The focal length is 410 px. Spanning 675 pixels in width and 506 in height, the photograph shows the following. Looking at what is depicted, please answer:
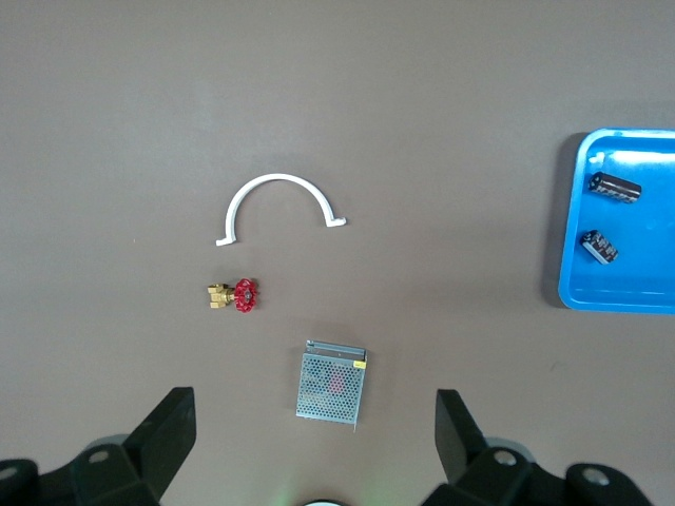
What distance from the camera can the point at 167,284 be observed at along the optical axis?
0.664 meters

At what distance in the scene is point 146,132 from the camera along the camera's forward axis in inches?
24.44

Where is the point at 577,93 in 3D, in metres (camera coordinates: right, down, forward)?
(0.339, -0.236, 0.581)

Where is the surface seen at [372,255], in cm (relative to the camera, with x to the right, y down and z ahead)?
(5.0, -0.3, 63.9)

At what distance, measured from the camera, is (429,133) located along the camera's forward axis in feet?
1.973

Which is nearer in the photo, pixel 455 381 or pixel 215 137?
pixel 215 137

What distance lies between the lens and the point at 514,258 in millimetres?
630

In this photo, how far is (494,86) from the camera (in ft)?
1.920

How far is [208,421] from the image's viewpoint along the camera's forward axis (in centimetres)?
70.7

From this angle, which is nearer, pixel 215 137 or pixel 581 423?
pixel 215 137

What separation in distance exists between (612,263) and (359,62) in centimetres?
48.6

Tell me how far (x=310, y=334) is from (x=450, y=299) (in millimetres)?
232

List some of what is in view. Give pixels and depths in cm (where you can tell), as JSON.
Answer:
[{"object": "red-handled valve", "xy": [234, 296], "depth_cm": 62.1}, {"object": "mesh metal box", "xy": [332, 385]}, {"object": "white curved clamp", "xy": [278, 177], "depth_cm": 60.6}]

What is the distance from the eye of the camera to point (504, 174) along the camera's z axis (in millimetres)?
607

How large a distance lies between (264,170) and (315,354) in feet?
0.975

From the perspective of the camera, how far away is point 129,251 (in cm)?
65.7

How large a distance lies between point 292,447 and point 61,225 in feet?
1.749

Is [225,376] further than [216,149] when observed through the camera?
Yes
